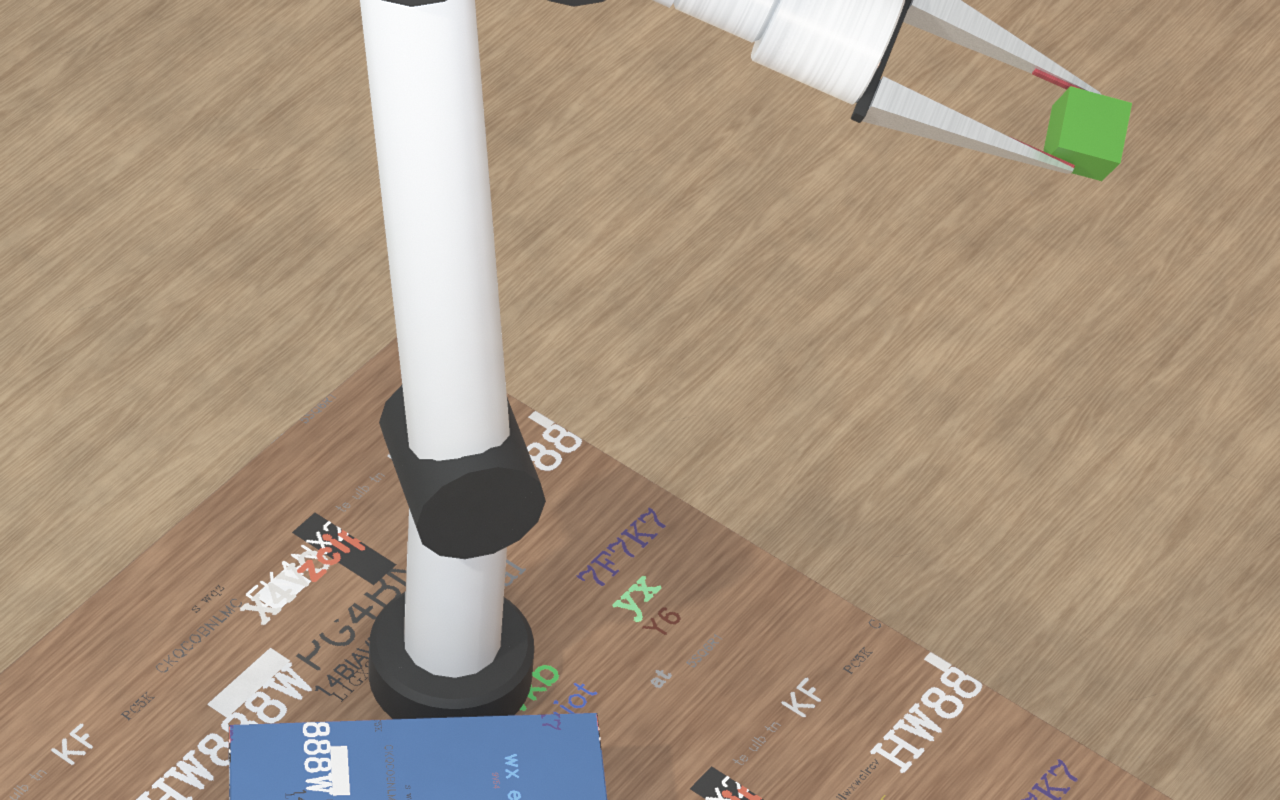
**Quick one: depth of the block at <1088, 132>? Answer in a sentence.**
The camera is separated from the block at <1088, 132> by 6.8 ft.

**3 ft — is point <279, 781> closer than that to the camera?**
No.

**i need the depth for point <431, 71>
Answer in a sentence.**
The range from the camera to point <431, 71> is 6.1 ft.

**what is distance of point <415, 790> to the camera
Answer in a sentence.**
From the viewpoint of this photo, point <415, 790> is 6.9 ft away.

**So how far is the block at <1088, 132> from point <394, 797>? Answer in a sentence.**
The vector from the block at <1088, 132> to point <394, 797> has a length of 1.7 ft.

**What's the straight distance from point <431, 71> over to point <305, 741>? Answer in a sentence.**
The Euclidean distance from point <431, 71> to point <305, 741> measures 1.4 ft.

